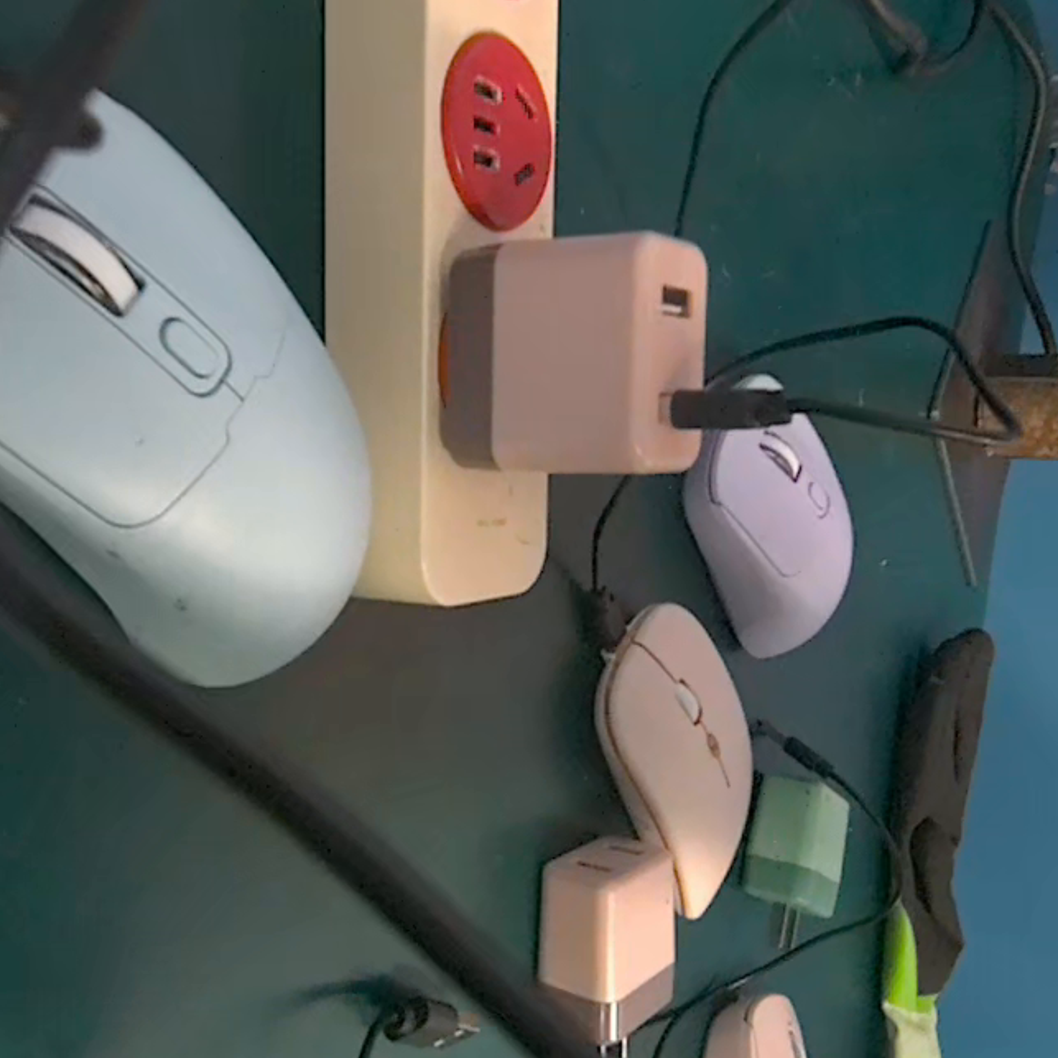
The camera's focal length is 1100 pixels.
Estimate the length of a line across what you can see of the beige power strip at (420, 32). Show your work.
Real size: about 5.0 cm
Opposite edges: (326, 32), (555, 32)
Size in the image = 555 - 326 = 229 px
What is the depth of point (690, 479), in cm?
35.8
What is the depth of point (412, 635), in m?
0.264
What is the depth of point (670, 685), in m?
0.330
